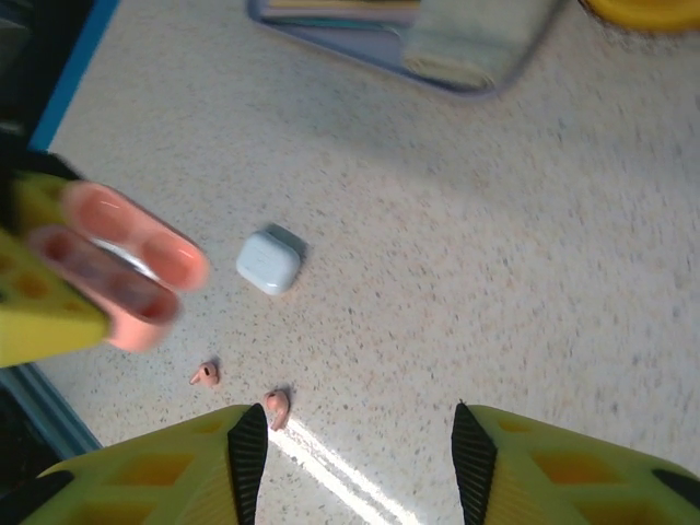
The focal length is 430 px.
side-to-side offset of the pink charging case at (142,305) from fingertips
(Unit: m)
left by 0.085 m

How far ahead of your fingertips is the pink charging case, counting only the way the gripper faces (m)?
roughly 0.076 m

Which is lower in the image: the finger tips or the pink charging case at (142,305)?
the finger tips

